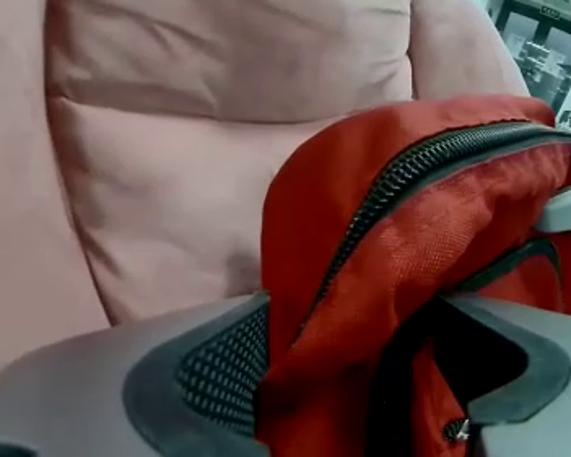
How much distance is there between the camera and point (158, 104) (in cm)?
12.3

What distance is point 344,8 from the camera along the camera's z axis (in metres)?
0.140

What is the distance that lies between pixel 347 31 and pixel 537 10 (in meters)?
5.440

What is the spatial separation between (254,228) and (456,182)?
0.126 meters

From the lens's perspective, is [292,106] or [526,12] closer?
[292,106]

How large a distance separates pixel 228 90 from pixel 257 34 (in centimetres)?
4.0

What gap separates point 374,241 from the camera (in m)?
0.076

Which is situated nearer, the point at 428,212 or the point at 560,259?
the point at 428,212

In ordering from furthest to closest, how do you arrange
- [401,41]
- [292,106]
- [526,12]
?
[526,12]
[401,41]
[292,106]

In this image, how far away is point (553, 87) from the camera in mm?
2111

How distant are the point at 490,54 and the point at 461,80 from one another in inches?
2.69

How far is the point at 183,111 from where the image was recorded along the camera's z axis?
0.133 meters

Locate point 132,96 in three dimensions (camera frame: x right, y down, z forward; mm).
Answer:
(-84, -64, 114)

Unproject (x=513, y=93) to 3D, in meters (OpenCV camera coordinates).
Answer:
(0.293, -0.170, 0.200)

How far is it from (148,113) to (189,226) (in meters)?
0.065

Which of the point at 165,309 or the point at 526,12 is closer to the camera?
the point at 165,309

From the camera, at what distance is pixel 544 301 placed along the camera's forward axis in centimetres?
12.8

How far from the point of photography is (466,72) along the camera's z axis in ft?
0.700

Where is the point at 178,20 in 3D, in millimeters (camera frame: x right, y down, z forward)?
(-65, -106, 103)

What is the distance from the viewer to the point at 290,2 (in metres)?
0.122

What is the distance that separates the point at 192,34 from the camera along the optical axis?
111mm

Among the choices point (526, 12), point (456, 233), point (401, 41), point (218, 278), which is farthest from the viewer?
point (526, 12)

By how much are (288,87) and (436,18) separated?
0.855ft
